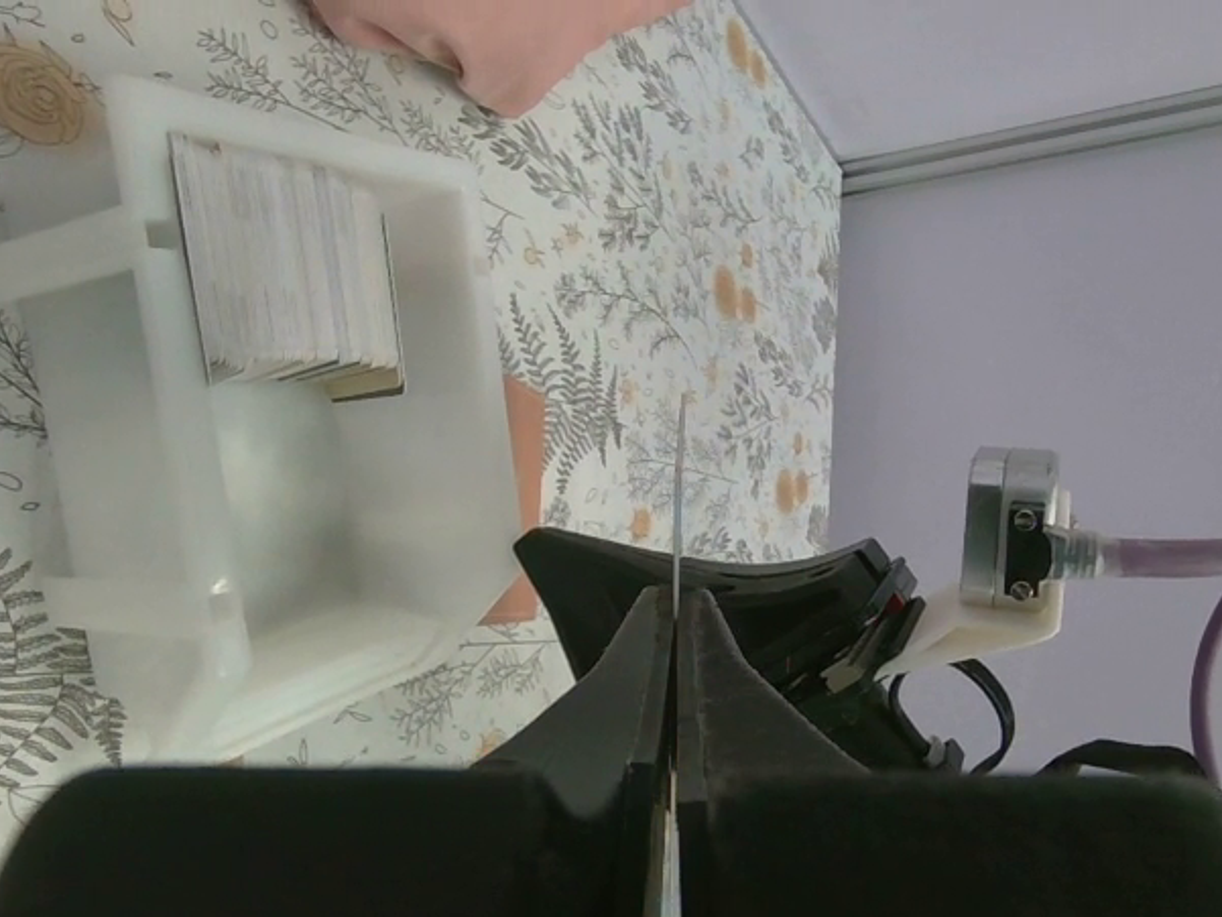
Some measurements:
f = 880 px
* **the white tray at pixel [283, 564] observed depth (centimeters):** 31.4
